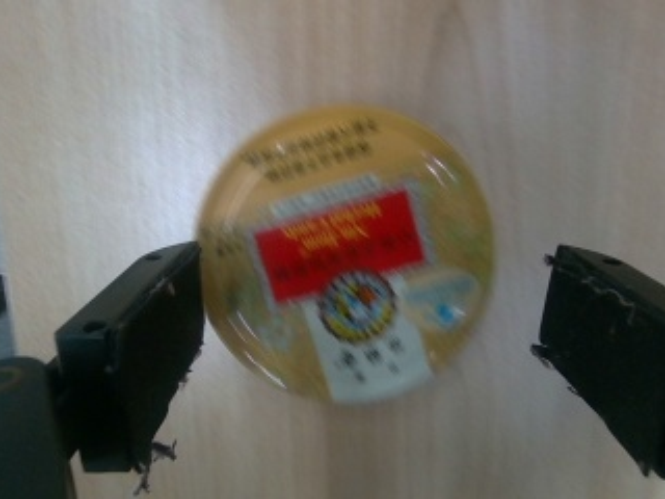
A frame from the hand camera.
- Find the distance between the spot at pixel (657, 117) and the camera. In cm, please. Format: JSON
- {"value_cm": 12.7}
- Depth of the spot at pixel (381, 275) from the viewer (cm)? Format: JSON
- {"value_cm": 11.0}
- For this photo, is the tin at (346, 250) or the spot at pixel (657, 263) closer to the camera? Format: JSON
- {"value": "tin at (346, 250)"}
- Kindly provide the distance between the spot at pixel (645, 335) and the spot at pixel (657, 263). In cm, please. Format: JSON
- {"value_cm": 8.0}
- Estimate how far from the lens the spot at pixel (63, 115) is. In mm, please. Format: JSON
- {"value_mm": 123}
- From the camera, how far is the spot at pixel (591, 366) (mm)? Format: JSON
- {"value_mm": 83}
